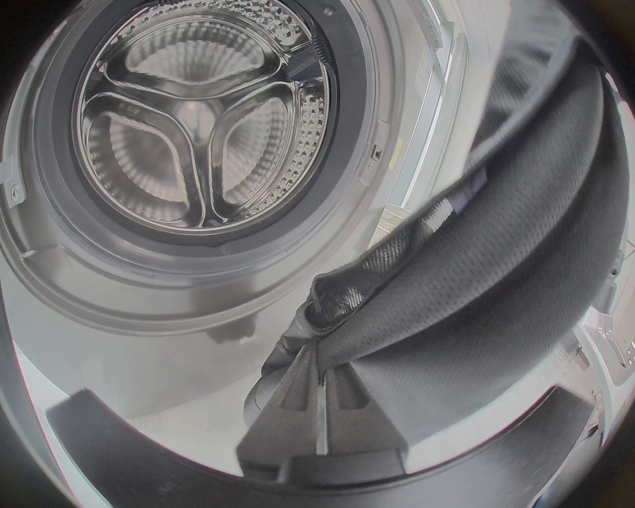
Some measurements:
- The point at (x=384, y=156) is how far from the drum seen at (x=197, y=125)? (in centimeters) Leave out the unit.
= 35.7
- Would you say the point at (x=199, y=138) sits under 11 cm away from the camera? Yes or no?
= no
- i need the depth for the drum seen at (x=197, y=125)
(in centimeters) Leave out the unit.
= 24.6
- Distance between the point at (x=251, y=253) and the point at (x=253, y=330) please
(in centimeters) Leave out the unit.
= 12.9
